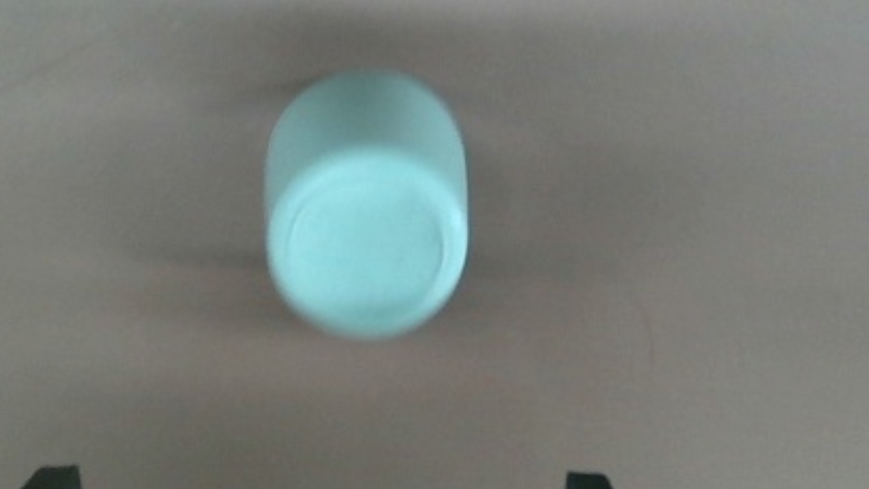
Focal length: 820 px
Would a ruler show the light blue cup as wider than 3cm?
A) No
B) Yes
B) Yes
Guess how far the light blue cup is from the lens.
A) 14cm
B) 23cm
B) 23cm
